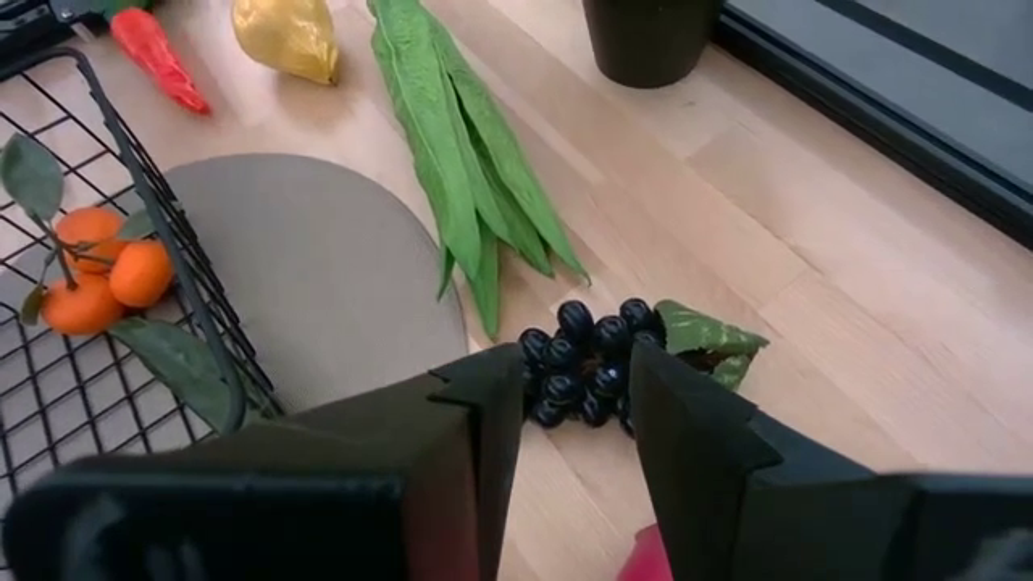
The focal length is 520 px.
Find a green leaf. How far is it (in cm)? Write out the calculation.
Pixel: (29, 170)
Opposite edges: (11, 197), (52, 156)
Size in the image = √((52 − 11)² + (197 − 156)²) = 58 px
True size ≈ 3.3 cm
Depth = focal length × true size ÷ size in the image = 520 × 3.3 ÷ 58 = 29.6 cm
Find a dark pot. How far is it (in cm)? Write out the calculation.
Pixel: (651, 33)
Opposite edges: (593, 44), (706, 44)
Size in the image = 706 − 593 = 113 px
True size ≈ 8.3 cm
Depth = focal length × true size ÷ size in the image = 520 × 8.3 ÷ 113 = 38.2 cm
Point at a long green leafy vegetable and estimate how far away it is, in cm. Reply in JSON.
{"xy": [486, 194], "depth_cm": 32.2}
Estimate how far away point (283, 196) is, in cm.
39.6
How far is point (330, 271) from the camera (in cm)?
36.1
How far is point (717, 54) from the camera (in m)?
0.421
